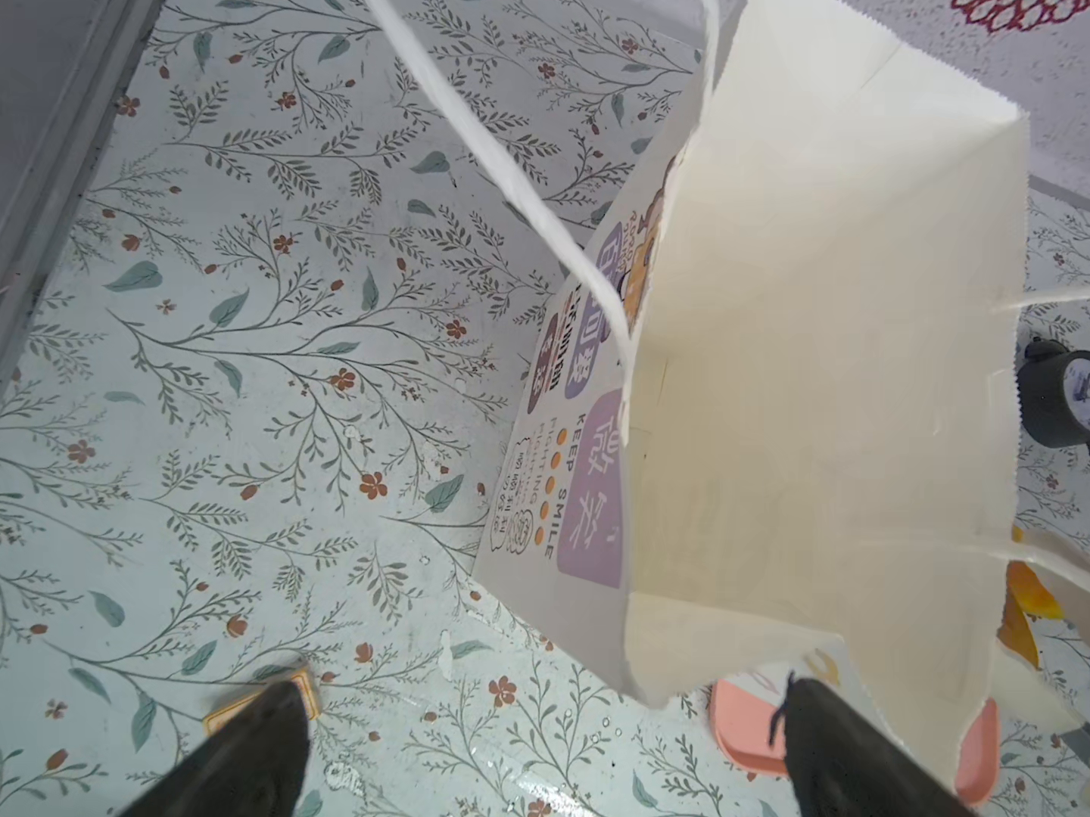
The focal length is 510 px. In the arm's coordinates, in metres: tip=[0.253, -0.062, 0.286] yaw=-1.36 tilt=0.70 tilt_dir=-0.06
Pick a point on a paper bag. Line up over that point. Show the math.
Paper bag: at (808, 246)
Going straight down, the gripper lands at: (460, 582)
Gap right in the picture ≈ 0.161 m
Gap up in the picture ≈ 0.164 m
Picture right, in the arm's axes = (cos(yaw), sin(yaw)) = (cos(-1.36), sin(-1.36)) = (0.209, -0.978)
Picture up, in the arm's axes = (-sin(yaw), cos(yaw)) = (0.978, 0.209)
Move = gap right × picture right + gap up × picture up = 0.161 × (0.209, -0.978) + 0.164 × (0.978, 0.209) = (0.194, -0.123) m
Goal = tip + move = (0.253, -0.062) + (0.194, -0.123) = (0.447, -0.185) m
Length of the move = √(0.194² + (-0.123)²) = 0.230 m
Lined up to begin with (within 0.02 m)? 0.230 ≥ 0.02, so no
